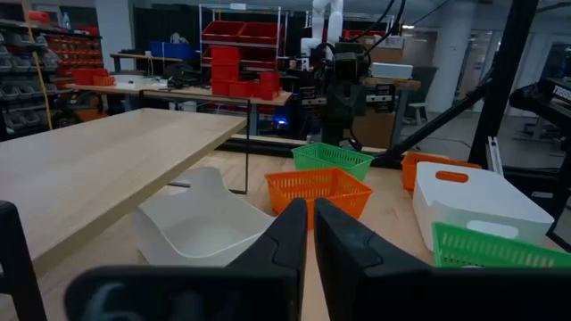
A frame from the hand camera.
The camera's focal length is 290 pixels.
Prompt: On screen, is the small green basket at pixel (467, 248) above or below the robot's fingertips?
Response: Below

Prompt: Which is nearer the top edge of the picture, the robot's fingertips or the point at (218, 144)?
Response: The point at (218, 144)

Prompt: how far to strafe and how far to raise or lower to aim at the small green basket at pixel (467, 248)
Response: Right 22.2cm, down 17.5cm

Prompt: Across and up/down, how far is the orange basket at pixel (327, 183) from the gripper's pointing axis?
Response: Right 6.5cm, down 16.7cm

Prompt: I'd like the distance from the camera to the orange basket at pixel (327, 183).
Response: 54.9cm

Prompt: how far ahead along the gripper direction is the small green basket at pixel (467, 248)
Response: 21.6cm

